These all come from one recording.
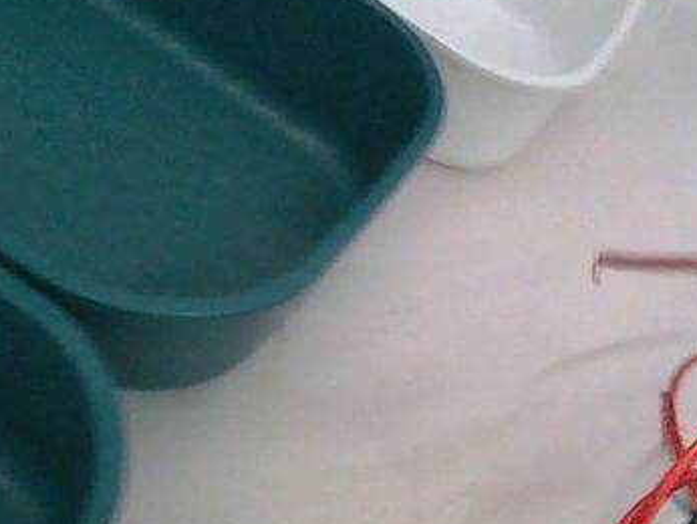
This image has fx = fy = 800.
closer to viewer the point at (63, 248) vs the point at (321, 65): point at (63, 248)
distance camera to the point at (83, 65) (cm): 32.0
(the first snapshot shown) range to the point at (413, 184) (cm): 33.7
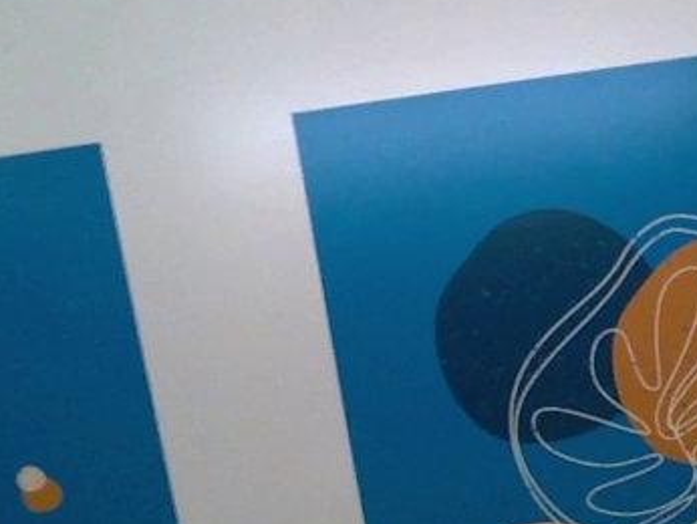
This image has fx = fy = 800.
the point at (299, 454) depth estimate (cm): 54.1
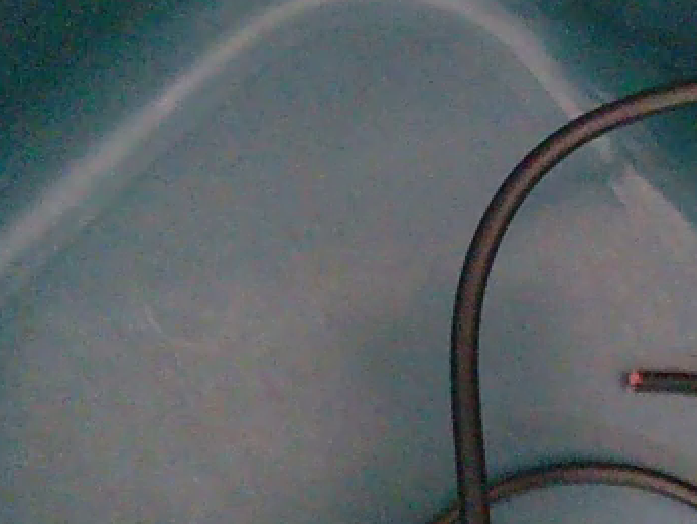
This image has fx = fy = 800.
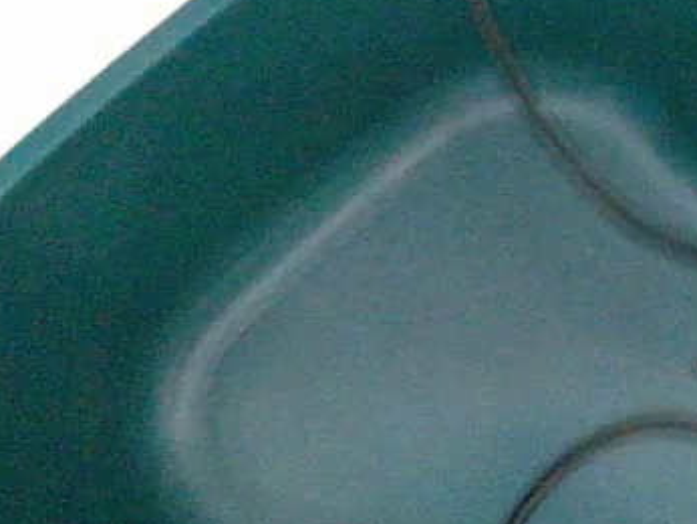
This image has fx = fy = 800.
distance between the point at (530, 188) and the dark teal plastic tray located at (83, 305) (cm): 9.6
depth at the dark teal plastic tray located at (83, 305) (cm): 15.0
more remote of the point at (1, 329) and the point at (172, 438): point at (172, 438)
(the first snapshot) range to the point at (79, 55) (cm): 32.2
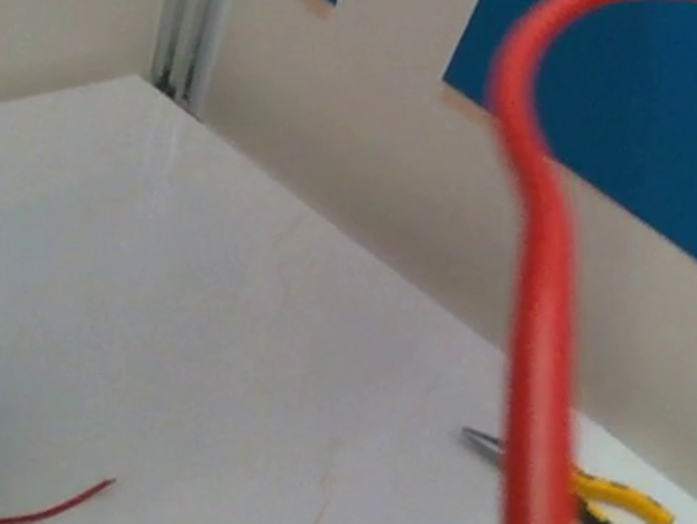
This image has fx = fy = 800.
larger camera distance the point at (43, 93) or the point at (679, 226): point at (43, 93)
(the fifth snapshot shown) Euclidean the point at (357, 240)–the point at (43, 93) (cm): 27.8
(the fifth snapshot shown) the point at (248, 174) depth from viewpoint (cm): 67.8
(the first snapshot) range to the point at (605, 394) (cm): 29.8
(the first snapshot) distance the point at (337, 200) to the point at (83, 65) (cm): 10.7
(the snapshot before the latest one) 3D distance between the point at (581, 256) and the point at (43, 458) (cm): 11.4
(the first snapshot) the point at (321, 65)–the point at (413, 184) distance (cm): 6.2
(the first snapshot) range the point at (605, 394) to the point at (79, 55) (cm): 23.9
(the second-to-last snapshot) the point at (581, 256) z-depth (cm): 17.2
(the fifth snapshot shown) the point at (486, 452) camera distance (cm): 52.3
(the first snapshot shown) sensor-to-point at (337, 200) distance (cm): 31.3
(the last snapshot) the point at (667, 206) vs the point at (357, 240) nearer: point at (667, 206)
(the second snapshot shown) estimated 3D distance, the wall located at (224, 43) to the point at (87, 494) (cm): 31.1
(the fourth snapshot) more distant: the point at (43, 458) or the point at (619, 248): point at (619, 248)
